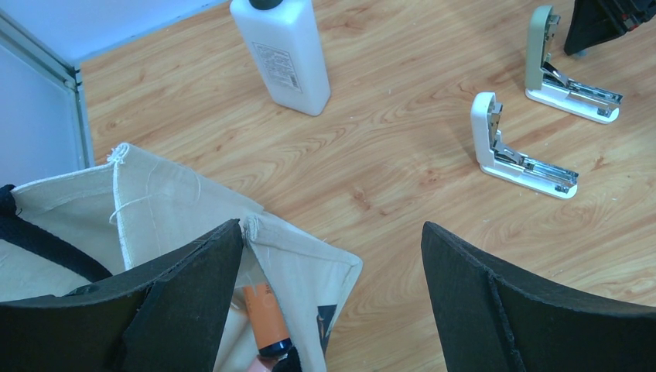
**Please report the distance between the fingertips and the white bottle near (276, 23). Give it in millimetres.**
246 millimetres

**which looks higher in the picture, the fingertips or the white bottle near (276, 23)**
the white bottle near (276, 23)

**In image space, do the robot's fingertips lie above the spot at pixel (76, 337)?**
yes

